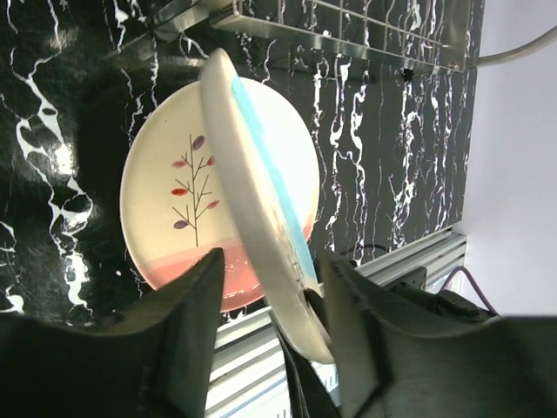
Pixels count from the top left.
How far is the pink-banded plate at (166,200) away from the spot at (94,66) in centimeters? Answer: Just about 10.4 centimeters.
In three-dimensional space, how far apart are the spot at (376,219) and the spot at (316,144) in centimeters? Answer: roughly 17.2 centimeters
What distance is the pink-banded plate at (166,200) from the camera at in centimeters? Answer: Approximately 26.5 centimeters.
